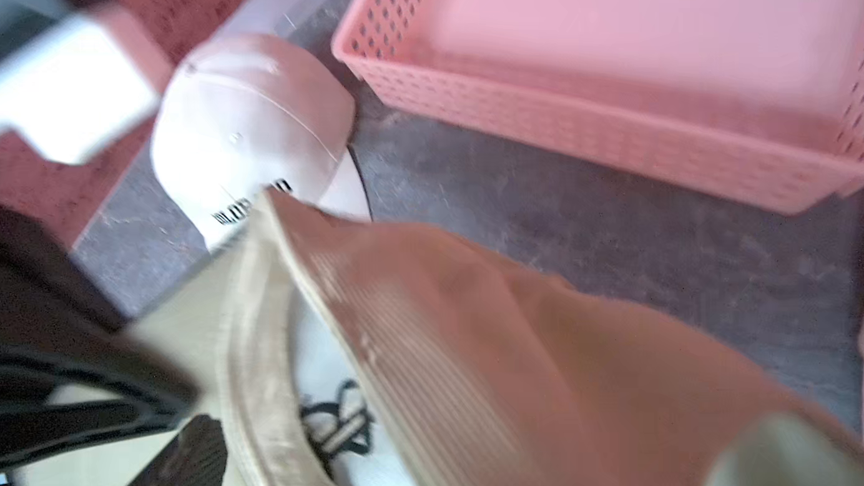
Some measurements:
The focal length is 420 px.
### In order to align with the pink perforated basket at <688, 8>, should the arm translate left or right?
Right, judging by the image.

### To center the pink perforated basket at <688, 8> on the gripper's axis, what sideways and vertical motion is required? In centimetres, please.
Shift 23.8 centimetres to the right and 6.7 centimetres up.

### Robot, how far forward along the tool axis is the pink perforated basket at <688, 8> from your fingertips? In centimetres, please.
The pink perforated basket at <688, 8>: 28.4 centimetres.

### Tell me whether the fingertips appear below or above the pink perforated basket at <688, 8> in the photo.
In the photo, the fingertips are below the pink perforated basket at <688, 8>.

